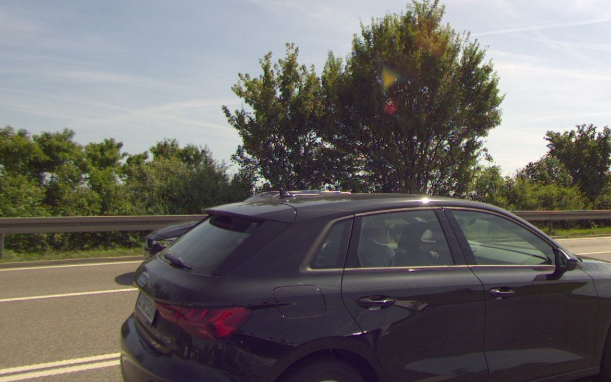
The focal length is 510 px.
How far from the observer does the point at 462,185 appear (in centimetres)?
1936

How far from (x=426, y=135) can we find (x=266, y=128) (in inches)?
258

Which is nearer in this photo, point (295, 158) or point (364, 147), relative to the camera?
point (295, 158)

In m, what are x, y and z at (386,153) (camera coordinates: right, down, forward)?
(2.79, -1.22, 17.35)

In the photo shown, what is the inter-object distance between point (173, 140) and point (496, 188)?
12.1m

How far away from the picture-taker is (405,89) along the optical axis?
58.3 feet

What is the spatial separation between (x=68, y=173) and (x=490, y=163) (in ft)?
50.0

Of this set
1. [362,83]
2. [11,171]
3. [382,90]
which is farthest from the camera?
[382,90]

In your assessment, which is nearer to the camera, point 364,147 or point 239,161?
point 239,161

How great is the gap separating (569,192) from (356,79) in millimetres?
11230

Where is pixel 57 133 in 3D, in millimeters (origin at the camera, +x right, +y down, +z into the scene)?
(-6782, -1517, 14627)

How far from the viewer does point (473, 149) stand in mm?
20877

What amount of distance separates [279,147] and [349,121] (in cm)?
270

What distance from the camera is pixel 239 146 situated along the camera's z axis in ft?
53.1

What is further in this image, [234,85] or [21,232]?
[234,85]

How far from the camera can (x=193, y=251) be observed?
3.47 metres

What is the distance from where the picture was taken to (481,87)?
61.9 feet

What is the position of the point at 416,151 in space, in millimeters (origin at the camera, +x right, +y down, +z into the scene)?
(4015, -1361, 18301)

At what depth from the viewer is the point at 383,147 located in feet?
58.3

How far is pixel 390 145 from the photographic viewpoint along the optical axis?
17.8 m

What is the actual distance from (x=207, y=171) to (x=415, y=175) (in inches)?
309

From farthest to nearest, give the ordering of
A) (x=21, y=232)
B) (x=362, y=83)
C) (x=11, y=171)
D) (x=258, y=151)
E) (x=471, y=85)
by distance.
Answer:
(x=471, y=85) → (x=362, y=83) → (x=258, y=151) → (x=11, y=171) → (x=21, y=232)

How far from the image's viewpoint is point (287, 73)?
53.1 ft
